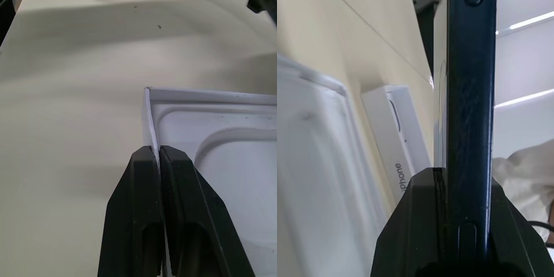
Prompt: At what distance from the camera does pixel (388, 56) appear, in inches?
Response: 16

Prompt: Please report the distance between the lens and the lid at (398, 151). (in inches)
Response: 11

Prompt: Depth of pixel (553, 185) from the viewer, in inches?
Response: 35

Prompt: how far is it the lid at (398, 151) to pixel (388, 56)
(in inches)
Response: 7

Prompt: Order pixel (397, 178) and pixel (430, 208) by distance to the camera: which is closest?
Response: pixel (430, 208)

